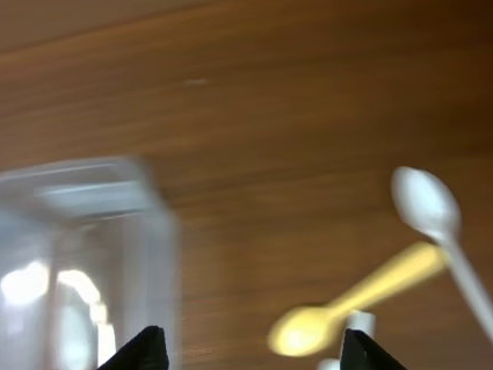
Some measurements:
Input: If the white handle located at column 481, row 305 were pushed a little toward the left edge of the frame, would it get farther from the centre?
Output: no
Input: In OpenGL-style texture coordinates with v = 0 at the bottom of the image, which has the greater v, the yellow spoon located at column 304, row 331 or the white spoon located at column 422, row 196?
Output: the white spoon
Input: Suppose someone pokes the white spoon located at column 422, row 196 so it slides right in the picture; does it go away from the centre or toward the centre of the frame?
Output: away from the centre
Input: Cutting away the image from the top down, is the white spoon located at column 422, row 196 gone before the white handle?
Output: yes
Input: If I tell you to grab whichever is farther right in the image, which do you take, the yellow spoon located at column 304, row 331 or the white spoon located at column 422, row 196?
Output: the white spoon
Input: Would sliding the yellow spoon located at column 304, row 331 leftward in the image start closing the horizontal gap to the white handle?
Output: no
